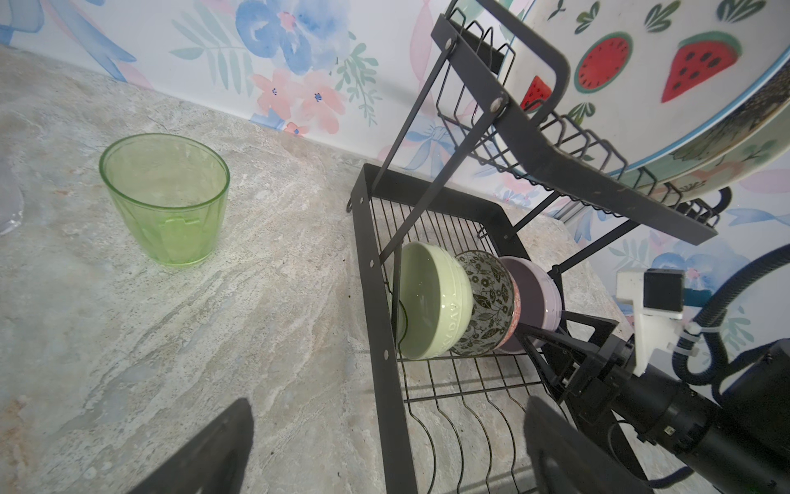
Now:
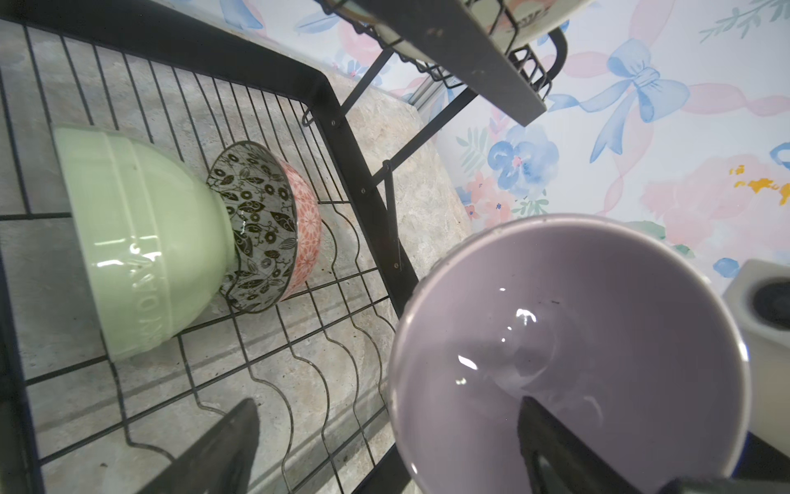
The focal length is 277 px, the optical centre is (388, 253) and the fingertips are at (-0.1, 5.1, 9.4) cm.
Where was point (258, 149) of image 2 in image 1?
[482, 255]
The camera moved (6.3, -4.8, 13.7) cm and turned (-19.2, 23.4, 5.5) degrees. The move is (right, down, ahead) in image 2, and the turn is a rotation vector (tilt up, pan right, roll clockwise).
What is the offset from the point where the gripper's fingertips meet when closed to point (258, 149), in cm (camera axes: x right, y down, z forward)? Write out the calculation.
In image 1: (482, 255)
Lens distortion: small
Corrected for the turn = (482, 255) rotated by (19.2, -23.4, -5.5) degrees = (362, 156)
Disparity in x = 362 − 258 = 104 px
Pixels from centre = 362 − 388 = -26 px
Depth = (focal length × move right − pixels from centre × move ahead) / disparity = (277 × 6.3 − (-26) × 13.7) / 104 = (1745.1 − (-356.2)) / 104 = 2101.3 / 104 = 20.2 cm
Right of the camera ≈ -9.6 cm
Down from the camera ≈ -7.1 cm
Offset = (right, down, depth) − fingertips = (-9.6, -7.1, 20.2) − (-0.1, 5.1, 9.4) = (-9.5, -12.2, 10.8) cm
Between the fingers? no
